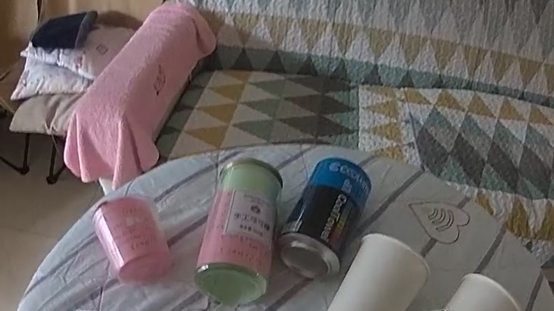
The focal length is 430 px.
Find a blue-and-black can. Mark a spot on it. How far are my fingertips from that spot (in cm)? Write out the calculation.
Where the fingertips would meet: at (256, 309), depth ≈ 13.1 cm
Blue-and-black can: at (327, 218), depth ≈ 38.8 cm
Ahead = object depth − fingertip depth = 38.8 − 13.1 = 25.7 cm
Right of the fingertips ≈ 6.5 cm
Down from the fingertips ≈ -1.7 cm
Straight-line distance = √(ahead² + right² + down²) = √(25.7² + 6.5² + (-1.7)²) = 26.6 cm
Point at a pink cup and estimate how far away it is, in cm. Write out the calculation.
Position in the image: (131, 240)
Edge pixels: (114, 197), (152, 283)
Size in the image = √((152 − 114)² + (283 − 197)²) = 94 px
Real size ≈ 9.1 cm
Distance from the camera = focal length × real size / size in the image = 430 × 9.1 / 94 = 41.6 cm
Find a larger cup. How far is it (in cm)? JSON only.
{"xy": [375, 294], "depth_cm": 33.7}
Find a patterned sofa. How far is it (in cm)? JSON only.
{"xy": [406, 56], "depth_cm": 124.4}
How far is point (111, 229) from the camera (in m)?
0.387
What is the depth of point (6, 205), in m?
1.492
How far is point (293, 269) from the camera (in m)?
0.412
